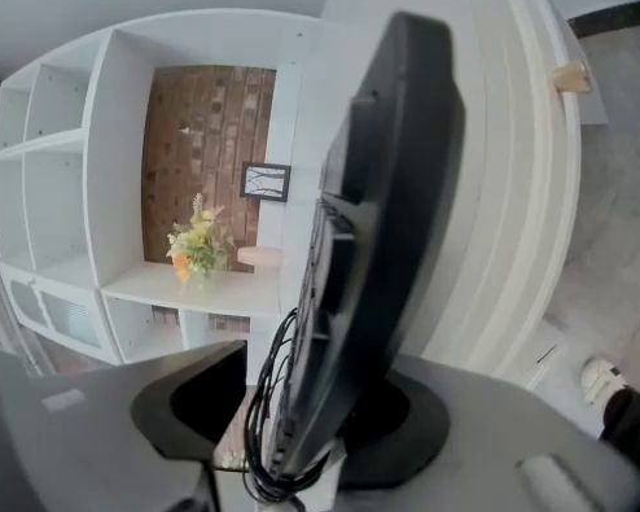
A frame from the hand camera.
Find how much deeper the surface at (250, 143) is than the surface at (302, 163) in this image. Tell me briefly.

About 18.3 centimeters.

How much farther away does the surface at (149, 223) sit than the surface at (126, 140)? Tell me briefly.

By about 21.7 centimeters.

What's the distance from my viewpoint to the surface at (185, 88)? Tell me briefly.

Estimated at 43.5 centimeters.

